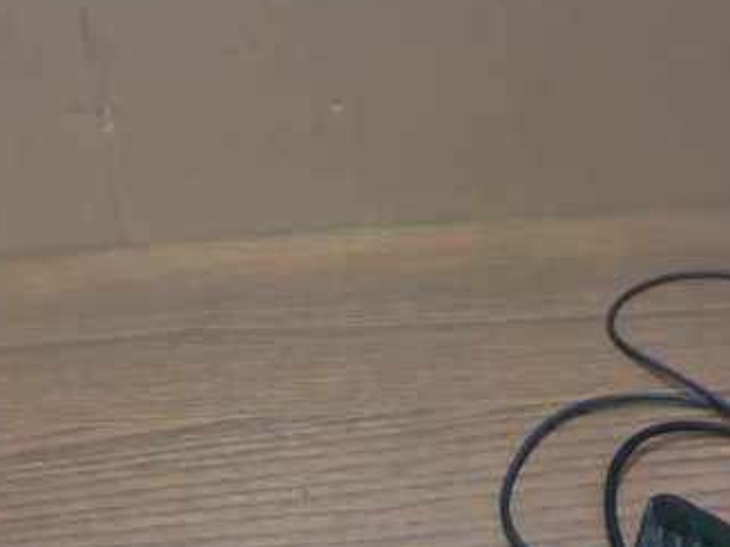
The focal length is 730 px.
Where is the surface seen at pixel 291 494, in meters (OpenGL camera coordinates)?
(-0.037, -0.108, -0.353)

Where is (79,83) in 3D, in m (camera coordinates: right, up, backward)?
(-0.234, 0.155, -0.568)

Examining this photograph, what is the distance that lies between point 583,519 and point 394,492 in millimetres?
85

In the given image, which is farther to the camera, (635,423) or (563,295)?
(563,295)

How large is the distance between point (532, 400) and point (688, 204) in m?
0.32

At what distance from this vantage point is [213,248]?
24.12 inches

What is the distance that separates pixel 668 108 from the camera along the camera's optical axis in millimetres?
608

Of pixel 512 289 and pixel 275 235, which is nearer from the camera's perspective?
pixel 512 289

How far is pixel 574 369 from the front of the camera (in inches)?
17.24

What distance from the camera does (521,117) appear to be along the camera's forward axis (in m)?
0.60

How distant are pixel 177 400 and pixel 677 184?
0.46 metres

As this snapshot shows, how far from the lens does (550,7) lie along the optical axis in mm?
566

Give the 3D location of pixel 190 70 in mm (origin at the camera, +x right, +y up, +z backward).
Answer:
(-141, 164, -569)

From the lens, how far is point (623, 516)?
1.101 ft

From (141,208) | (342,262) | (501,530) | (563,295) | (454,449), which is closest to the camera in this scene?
(501,530)

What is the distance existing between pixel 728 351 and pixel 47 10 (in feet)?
1.75

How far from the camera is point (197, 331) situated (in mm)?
494

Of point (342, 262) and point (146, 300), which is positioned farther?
point (342, 262)

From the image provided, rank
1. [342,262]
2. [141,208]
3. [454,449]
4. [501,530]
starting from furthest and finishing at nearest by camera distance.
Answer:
[141,208]
[342,262]
[454,449]
[501,530]

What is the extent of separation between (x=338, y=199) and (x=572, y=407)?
0.29 meters

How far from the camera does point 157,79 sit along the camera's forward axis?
57.0cm

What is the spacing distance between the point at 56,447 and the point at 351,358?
181 mm

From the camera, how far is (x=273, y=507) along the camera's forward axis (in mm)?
344
